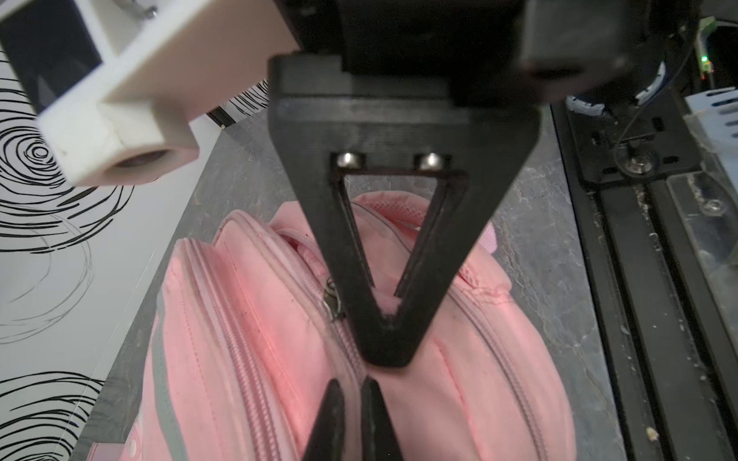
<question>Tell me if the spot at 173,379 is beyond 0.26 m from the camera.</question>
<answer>No.</answer>
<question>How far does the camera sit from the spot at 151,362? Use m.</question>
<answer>0.128 m.</answer>
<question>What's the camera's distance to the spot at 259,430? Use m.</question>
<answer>0.089 m.</answer>
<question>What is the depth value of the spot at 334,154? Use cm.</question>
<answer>7.4 cm.</answer>
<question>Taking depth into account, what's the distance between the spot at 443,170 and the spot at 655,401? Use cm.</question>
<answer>23.1 cm.</answer>
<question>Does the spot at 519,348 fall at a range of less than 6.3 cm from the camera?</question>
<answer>No.</answer>
